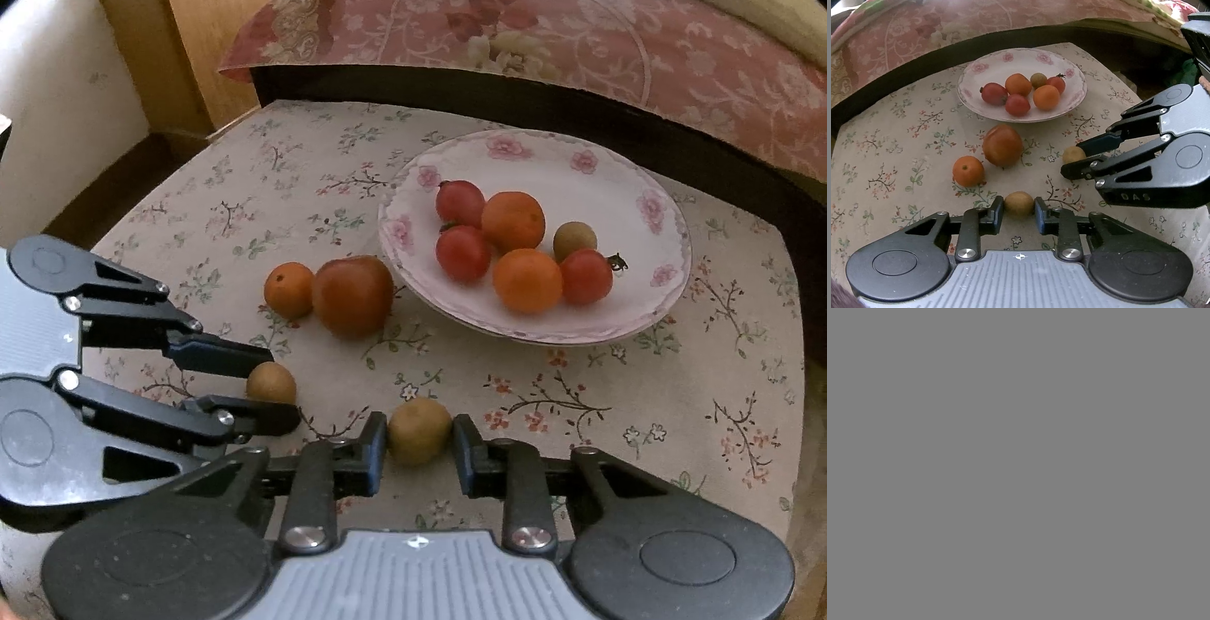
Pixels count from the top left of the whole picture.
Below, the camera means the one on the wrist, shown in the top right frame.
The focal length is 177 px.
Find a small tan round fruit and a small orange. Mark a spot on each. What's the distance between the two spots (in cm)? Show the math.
Small tan round fruit: pixel (1018, 203), depth ≈ 14.7 cm
Small orange: pixel (968, 170), depth ≈ 16.7 cm
Gap in the image plane ≈ 5.5 cm
Depth gap = 16.7 − 14.7 = 2.0 cm
Total distance = √(gap in the image plane² + depth gap²) = √(5.5² + 2.0²) = 5.9 cm
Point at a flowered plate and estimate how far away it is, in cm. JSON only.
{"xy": [997, 61], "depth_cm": 27.3}
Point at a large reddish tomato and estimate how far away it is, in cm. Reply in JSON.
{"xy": [1003, 145], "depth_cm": 16.9}
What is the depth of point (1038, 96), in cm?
21.0
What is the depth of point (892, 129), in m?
0.22
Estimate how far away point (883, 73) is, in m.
0.23
